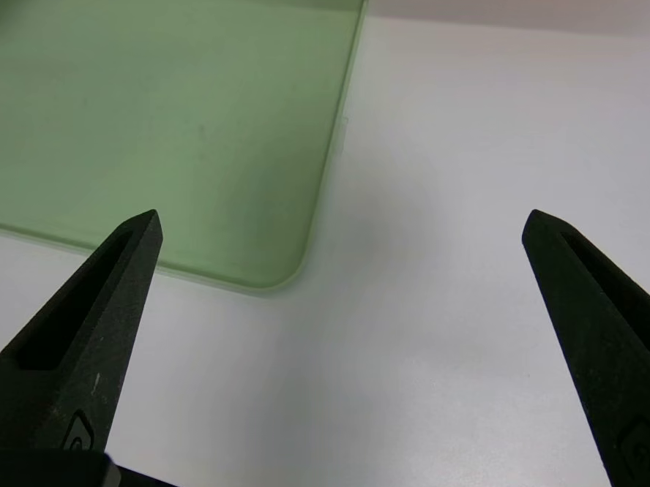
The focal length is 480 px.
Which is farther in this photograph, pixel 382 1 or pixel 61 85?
pixel 61 85

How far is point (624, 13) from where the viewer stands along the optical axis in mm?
340

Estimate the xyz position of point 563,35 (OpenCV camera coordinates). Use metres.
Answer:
(0.168, -0.147, 0.343)

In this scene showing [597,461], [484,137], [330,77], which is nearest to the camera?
[597,461]

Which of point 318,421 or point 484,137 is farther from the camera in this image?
point 484,137

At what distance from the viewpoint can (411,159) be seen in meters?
0.342

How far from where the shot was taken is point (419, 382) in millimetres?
312

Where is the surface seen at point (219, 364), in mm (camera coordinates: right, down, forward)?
(-75, 86, 333)

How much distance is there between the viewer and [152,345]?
342 millimetres

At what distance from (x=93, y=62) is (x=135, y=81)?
47 millimetres

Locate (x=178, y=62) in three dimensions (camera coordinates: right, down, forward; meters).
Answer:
(-0.121, -0.148, 0.383)

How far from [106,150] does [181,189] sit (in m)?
0.077

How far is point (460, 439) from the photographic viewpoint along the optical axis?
302mm

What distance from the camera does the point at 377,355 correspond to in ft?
1.047

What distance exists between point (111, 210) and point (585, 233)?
0.341 meters

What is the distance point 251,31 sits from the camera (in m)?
0.379

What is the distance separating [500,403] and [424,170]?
0.528 ft

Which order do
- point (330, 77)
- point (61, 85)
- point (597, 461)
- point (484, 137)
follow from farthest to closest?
point (61, 85) → point (330, 77) → point (484, 137) → point (597, 461)

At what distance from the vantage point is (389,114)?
35.0cm

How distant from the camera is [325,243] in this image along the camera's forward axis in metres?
0.339

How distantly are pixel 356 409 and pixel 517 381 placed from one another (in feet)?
0.340

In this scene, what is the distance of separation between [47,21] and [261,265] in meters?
0.304

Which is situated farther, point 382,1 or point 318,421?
point 382,1
